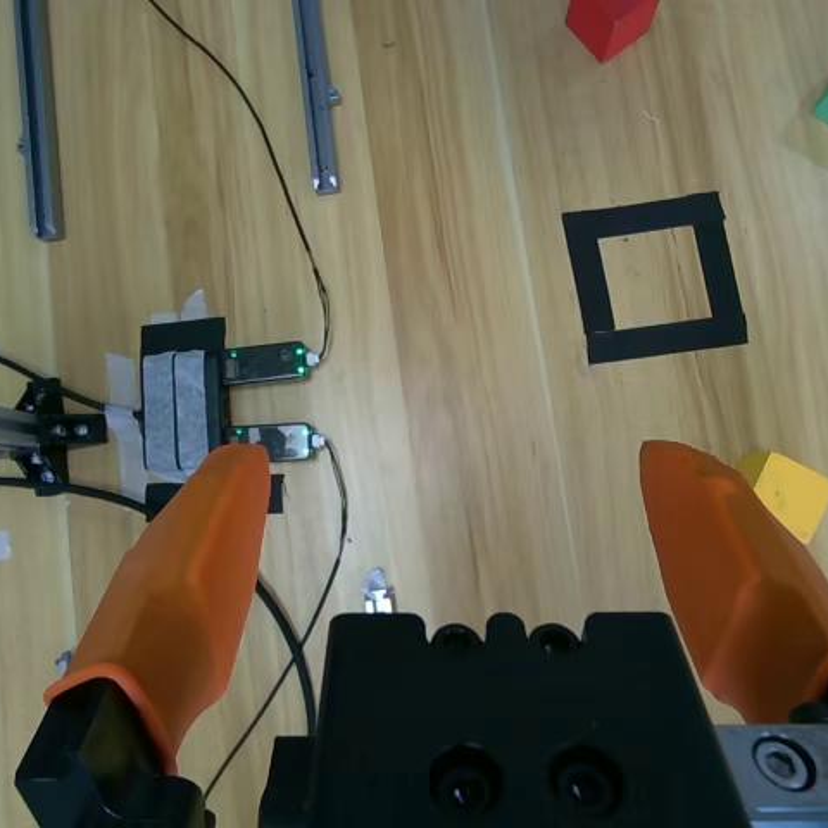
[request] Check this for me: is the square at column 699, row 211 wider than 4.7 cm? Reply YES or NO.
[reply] YES
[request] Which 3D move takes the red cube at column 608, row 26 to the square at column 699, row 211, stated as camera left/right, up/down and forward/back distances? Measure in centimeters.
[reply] right 6.3 cm, down 11.2 cm, forward 1.6 cm
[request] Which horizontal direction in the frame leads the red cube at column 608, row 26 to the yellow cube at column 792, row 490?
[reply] right
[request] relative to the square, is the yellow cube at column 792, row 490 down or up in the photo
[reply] down
